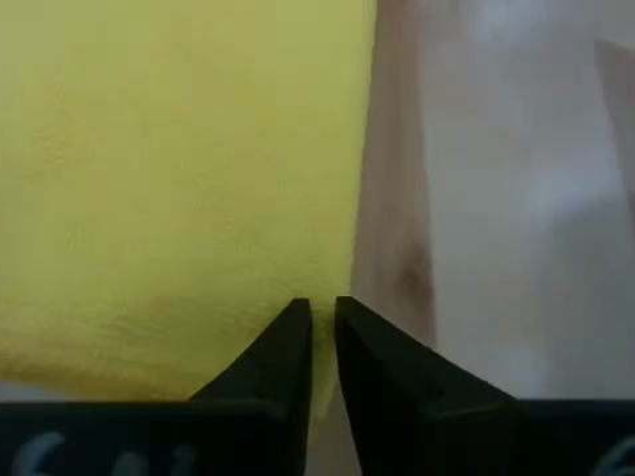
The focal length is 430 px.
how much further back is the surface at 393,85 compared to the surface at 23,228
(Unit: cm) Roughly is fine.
6 centimetres
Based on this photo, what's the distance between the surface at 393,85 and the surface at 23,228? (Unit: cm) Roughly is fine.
12 centimetres
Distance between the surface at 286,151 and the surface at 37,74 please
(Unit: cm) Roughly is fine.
7 centimetres
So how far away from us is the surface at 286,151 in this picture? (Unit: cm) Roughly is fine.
12 centimetres
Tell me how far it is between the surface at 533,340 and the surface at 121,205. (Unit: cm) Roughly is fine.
13 centimetres
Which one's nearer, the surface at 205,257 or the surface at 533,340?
The surface at 205,257
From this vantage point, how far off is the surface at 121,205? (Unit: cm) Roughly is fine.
10 centimetres
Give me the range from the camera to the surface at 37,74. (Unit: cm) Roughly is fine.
10 centimetres
